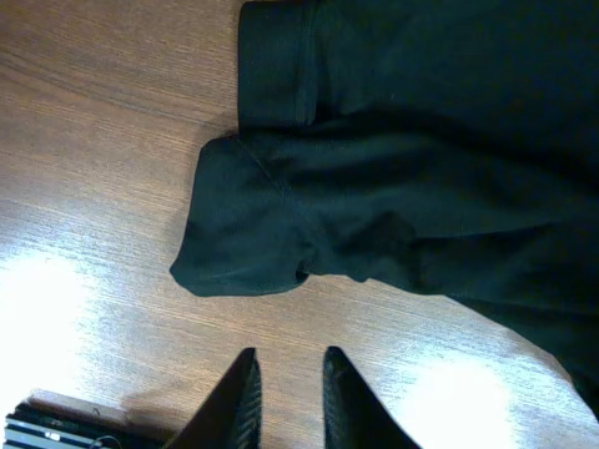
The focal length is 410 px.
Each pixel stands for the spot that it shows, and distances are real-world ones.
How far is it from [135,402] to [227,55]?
34.8cm

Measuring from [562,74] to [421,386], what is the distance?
297 millimetres

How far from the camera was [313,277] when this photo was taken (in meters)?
0.369

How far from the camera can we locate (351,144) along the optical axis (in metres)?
0.309

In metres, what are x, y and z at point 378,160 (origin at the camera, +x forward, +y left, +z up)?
(0.312, -0.061, 0.049)

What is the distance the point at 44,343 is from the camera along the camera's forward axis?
400 millimetres

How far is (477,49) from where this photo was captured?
0.312 metres

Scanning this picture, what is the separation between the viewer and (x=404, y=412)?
0.399 m

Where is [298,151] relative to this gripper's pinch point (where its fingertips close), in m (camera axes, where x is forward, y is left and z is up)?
(0.213, -0.001, 0.089)

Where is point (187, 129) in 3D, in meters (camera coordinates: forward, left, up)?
(0.342, 0.095, 0.081)

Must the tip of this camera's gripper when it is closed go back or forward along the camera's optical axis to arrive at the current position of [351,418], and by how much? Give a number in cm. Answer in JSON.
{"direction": "back", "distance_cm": 3.3}

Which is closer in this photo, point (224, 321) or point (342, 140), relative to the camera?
point (342, 140)

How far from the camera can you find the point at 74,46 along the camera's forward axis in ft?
1.083

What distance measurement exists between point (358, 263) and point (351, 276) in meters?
0.012

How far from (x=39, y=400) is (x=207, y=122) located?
34.2 centimetres

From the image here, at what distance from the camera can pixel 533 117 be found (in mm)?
322

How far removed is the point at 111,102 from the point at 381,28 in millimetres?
228

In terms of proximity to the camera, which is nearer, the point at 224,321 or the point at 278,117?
the point at 278,117

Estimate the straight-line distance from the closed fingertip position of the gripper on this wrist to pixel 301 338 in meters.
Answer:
0.299

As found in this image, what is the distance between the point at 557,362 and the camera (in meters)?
0.378

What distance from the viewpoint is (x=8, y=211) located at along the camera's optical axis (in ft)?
1.207

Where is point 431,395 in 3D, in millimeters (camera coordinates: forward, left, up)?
(393, -128, -167)

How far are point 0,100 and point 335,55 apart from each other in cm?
28.8

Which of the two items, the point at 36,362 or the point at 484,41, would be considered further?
the point at 36,362

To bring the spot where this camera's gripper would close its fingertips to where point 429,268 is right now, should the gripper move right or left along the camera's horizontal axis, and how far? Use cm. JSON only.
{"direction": "right", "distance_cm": 10.8}
